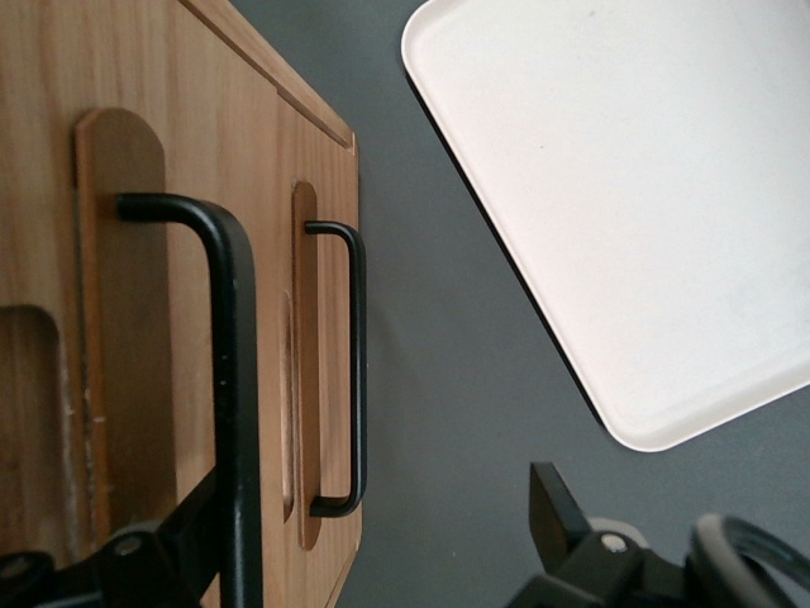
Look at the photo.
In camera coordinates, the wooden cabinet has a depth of 19cm.
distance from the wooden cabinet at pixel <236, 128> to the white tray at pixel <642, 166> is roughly 30cm
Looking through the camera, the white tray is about 36cm away.
